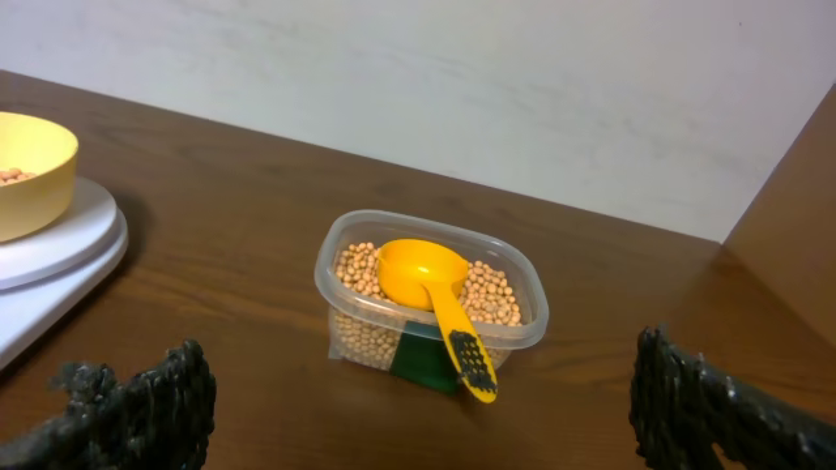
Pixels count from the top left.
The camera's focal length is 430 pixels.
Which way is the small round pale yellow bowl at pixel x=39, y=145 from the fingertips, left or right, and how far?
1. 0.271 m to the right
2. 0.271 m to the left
2
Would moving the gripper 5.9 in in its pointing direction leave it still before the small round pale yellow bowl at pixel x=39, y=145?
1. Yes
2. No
1
